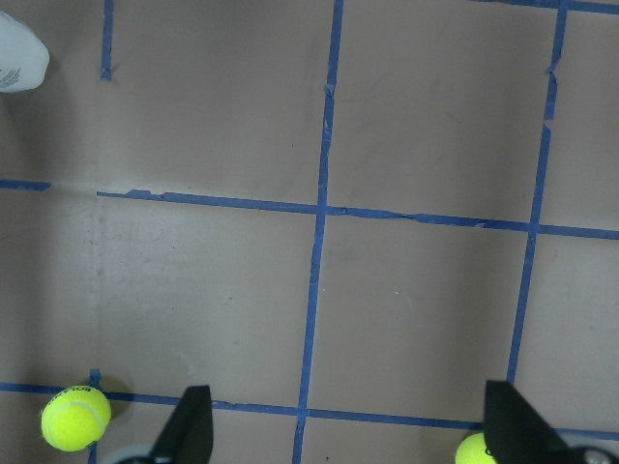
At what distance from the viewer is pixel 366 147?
484 mm

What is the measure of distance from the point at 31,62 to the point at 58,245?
0.633 feet

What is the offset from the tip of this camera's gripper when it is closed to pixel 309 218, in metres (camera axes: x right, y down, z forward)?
(-0.018, -0.071, 0.334)

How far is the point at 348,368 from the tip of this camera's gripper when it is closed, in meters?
0.37

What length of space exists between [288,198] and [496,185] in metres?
0.23

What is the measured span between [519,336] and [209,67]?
17.95 inches

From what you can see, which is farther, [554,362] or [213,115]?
[554,362]

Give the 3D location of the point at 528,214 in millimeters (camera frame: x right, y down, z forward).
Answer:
(235, -16, 492)

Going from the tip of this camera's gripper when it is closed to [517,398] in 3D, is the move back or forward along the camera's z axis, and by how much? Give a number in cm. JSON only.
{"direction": "back", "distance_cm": 2.9}

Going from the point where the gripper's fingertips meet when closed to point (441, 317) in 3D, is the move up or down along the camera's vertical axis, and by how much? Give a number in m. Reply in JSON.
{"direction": "down", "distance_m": 0.040}

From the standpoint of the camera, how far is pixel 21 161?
48.8 cm

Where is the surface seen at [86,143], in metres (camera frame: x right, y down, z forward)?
(-0.249, -0.093, 0.485)

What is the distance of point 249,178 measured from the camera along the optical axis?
489mm

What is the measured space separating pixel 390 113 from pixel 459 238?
6.18 inches

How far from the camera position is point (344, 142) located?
0.48m

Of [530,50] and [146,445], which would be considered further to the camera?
[146,445]

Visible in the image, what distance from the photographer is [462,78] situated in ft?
1.56

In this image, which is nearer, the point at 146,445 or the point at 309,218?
the point at 309,218

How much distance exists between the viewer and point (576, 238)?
0.49 metres

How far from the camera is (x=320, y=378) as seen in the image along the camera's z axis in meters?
0.52

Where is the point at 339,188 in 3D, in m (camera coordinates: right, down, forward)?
(0.027, -0.044, 0.489)

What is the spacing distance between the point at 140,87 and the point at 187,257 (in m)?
0.19

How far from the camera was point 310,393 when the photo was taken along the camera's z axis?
51.9 cm

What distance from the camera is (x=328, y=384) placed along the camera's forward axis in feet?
1.70

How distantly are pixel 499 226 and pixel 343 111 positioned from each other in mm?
213
